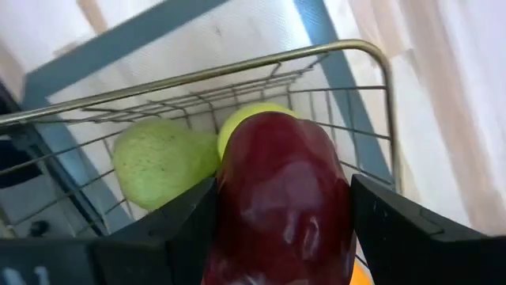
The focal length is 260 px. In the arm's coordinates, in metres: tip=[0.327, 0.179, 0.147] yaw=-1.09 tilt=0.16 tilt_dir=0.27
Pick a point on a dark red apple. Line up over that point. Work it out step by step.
Dark red apple: pixel (285, 240)
Spot straight below the gripper: (280, 188)
Gap right in the picture ≈ -0.001 m
Gap up in the picture ≈ -0.008 m
Picture right, in the arm's axes = (cos(yaw), sin(yaw)) = (cos(-1.09), sin(-1.09)) = (0.462, -0.887)
Picture up, in the arm's axes = (-sin(yaw), cos(yaw)) = (0.887, 0.462)
Move = gap right · picture right + gap up · picture up = -0.001 · (0.462, -0.887) + (-0.008) · (0.887, 0.462) = (-0.008, -0.003) m
Goal = tip + move = (0.327, 0.179) + (-0.008, -0.003) = (0.319, 0.176) m
Length of the move = √((-0.008)² + (-0.003)²) = 0.009 m
Lined up before moving (within 0.02 m)? 0.009 < 0.02, so yes
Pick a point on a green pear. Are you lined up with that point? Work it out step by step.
Green pear: pixel (166, 157)
Spot straight below the gripper: (280, 188)
Gap right in the picture ≈ -0.074 m
Gap up in the picture ≈ -0.008 m, ignoring height (the point only appears above the landing spot because of the viewpoint)
Picture right, in the arm's axes = (cos(yaw), sin(yaw)) = (cos(-1.09), sin(-1.09)) = (0.462, -0.887)
Picture up, in the arm's axes = (-sin(yaw), cos(yaw)) = (0.887, 0.462)
Move = gap right · picture right + gap up · picture up = -0.074 · (0.462, -0.887) + (-0.008) · (0.887, 0.462) = (-0.041, 0.062) m
Goal = tip + move = (0.327, 0.179) + (-0.041, 0.062) = (0.286, 0.241) m
Length of the move = √((-0.041)² + 0.062²) = 0.074 m
Lined up (within 0.02 m)? 0.074 ≥ 0.02, so no
